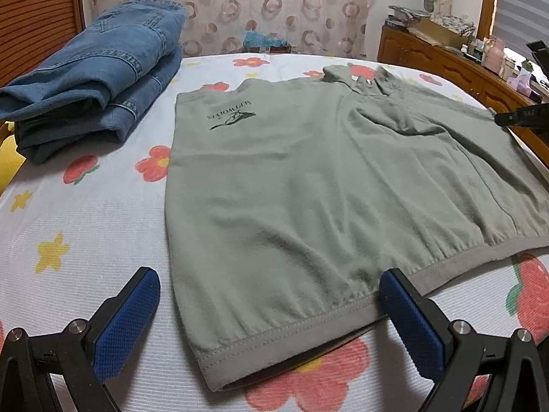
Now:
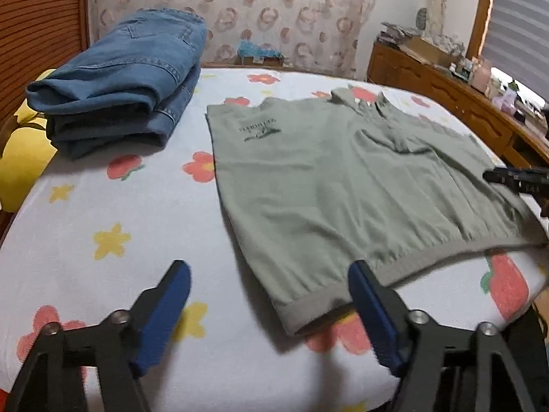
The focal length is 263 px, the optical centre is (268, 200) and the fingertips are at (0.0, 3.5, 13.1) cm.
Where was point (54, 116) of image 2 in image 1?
[17, 123]
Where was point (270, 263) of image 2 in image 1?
[198, 289]
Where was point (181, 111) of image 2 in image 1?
[148, 103]
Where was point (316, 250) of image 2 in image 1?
[269, 270]
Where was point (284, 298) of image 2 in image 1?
[207, 342]
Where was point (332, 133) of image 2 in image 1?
[318, 112]
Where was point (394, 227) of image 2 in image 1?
[392, 231]
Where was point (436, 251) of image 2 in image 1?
[447, 266]
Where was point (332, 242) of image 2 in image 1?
[294, 258]
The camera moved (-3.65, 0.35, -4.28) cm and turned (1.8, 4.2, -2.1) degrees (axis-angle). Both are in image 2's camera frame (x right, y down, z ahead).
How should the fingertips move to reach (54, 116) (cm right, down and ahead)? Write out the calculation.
Match in image 1: (17, 123)
Lens distortion: too large to triangulate
Estimated depth ≈ 16.9 cm
Right of the camera ≈ -19.4 cm
Down from the camera ≈ -7.6 cm
From the fingertips = (right, down, depth) − fingertips = (-19.4, -7.6, 16.9) − (0.0, 3.5, 13.1) = (-19.4, -11.1, 3.8) cm
Would closing now pinch that exact spot? no
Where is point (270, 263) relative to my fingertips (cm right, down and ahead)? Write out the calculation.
Match in image 1: (198, 289)
Lens distortion: small
Without the rotation = (198, 289) rotated by (-1.8, -4.2, 2.1) degrees = (172, 297)
Parallax in x = 172 − 270 = -98 px
Pixels from centre = 172 − 268 = -96 px
Depth = (focal length × move right − pixels from centre × move ahead) ÷ parallax = (263 × (-3.65) − (-96) × (-4.28)) ÷ (-98) = (-959.95 − 410.88) ÷ (-98) = -1370.83 ÷ (-98) = 14.0 cm
Right of the camera = (x − centre x) × depth ÷ focal length = (270 − 268) × 14.0 ÷ 263 = 0.1 cm
Down from the camera = (y − centre y) × depth ÷ focal length = (263 − 200) × 14.0 ÷ 263 = 3.4 cm
From the fingertips = (right, down, depth) − fingertips = (0.1, 3.4, 14.0) − (0.0, 3.5, 13.1) = (0.1, -0.1, 0.9) cm
Would closing now pinch that exact spot? maybe
